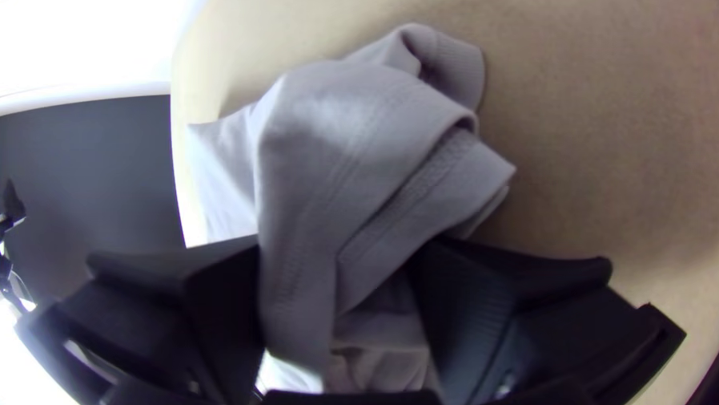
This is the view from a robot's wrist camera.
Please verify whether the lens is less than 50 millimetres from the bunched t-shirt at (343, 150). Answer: no
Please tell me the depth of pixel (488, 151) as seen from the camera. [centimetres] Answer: about 6.7 centimetres
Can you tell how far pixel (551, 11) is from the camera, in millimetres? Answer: about 55 millimetres
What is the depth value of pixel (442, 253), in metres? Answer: about 0.072 metres
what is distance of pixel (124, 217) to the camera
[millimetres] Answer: about 1143 millimetres
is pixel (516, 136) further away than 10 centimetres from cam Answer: no
